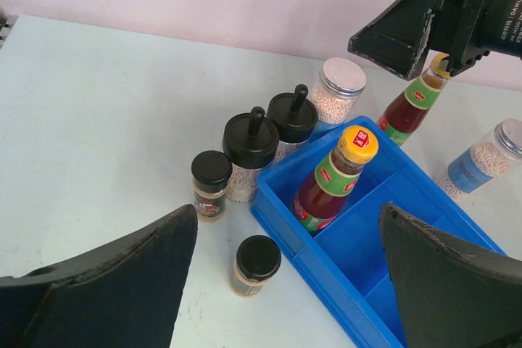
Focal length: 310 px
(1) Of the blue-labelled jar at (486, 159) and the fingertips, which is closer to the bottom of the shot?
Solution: The fingertips are nearer the bottom of the shot than the blue-labelled jar at (486, 159).
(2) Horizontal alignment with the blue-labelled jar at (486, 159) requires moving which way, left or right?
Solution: Should be right.
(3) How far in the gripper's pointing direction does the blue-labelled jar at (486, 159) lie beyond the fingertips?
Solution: Approximately 20.5 cm.
